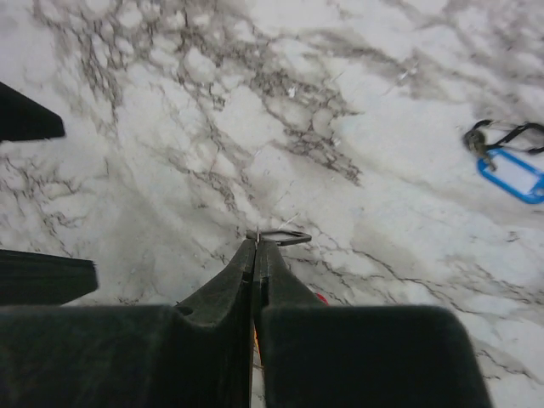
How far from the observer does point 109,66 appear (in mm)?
291

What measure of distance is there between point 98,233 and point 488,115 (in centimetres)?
30.0

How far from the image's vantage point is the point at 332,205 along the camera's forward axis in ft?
0.770

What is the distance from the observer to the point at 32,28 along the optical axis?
0.314 meters

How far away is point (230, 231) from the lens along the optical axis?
237mm

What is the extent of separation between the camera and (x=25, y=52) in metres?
0.307

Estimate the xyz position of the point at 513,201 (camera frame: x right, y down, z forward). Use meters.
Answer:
(0.161, -0.003, 0.222)

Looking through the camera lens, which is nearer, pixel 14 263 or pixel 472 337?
pixel 14 263

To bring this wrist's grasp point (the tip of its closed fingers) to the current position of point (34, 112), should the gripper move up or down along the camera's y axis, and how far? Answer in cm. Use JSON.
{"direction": "up", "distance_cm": 6.1}

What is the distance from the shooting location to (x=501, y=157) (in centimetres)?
22.7

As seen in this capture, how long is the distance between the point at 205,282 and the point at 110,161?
0.125 m

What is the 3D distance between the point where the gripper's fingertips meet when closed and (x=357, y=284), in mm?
98

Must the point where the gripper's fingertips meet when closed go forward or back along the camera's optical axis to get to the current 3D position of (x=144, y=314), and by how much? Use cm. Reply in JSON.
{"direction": "back", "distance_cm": 11.5}

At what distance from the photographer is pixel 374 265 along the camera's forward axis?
0.723 feet

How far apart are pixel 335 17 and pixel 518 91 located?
0.152m

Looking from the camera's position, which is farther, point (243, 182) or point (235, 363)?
point (243, 182)

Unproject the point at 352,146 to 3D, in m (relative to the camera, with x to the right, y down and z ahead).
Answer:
(0.058, -0.043, 0.245)

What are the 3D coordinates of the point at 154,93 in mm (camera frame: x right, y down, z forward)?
(-100, -94, 278)

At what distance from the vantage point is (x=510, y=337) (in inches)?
7.87

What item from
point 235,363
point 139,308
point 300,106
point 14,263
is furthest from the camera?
point 300,106

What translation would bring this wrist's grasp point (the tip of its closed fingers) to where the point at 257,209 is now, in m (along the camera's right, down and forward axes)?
(-0.004, -0.015, 0.091)

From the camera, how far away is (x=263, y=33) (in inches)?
11.10

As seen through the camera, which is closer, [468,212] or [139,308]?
[139,308]

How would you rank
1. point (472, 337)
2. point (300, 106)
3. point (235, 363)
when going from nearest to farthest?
point (235, 363) → point (472, 337) → point (300, 106)

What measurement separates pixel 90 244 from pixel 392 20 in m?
0.296

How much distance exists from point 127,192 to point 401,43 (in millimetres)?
245

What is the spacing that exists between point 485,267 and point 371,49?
7.17 inches
